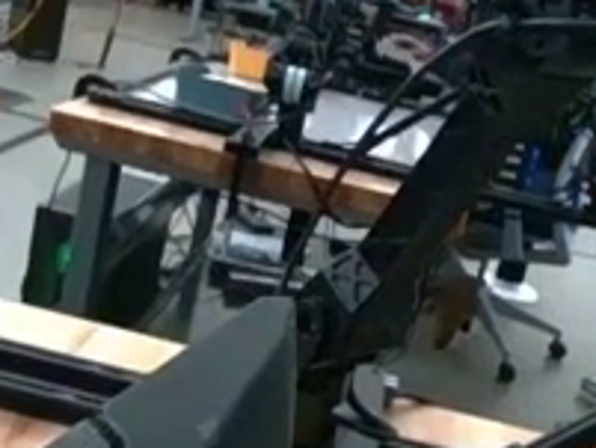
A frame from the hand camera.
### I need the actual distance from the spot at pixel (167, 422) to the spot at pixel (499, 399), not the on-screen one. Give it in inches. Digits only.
114.7

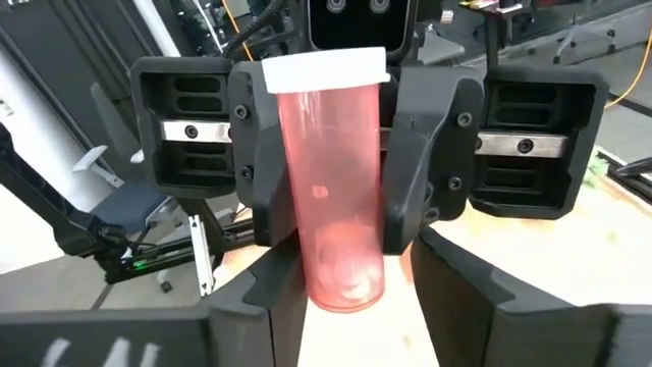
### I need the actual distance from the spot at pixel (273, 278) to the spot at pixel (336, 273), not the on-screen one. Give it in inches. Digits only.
0.8

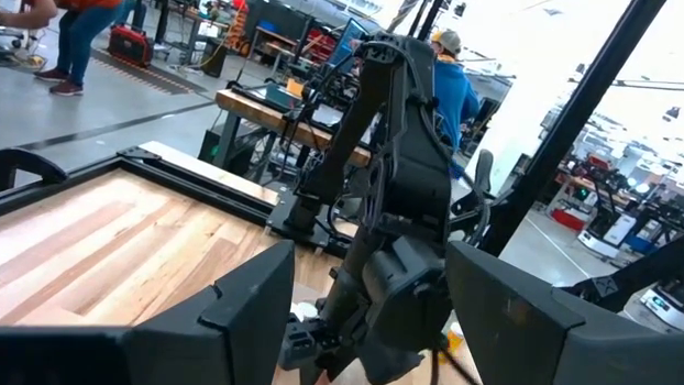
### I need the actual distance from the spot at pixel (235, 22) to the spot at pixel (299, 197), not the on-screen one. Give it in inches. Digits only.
204.2

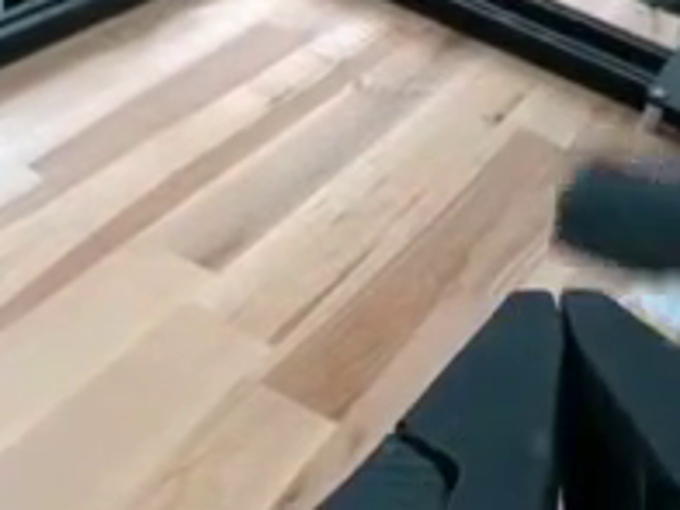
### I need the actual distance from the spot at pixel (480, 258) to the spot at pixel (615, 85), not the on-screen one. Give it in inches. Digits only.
9.4

